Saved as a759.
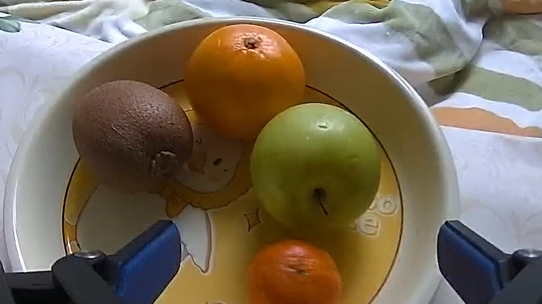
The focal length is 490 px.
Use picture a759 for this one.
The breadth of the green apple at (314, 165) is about 5.3 cm.
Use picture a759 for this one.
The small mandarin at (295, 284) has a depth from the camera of 16.6 cm.
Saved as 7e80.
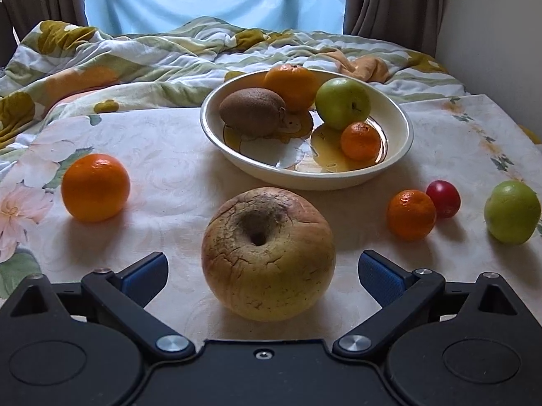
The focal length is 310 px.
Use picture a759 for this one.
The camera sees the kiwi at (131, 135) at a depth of 19.5 cm.
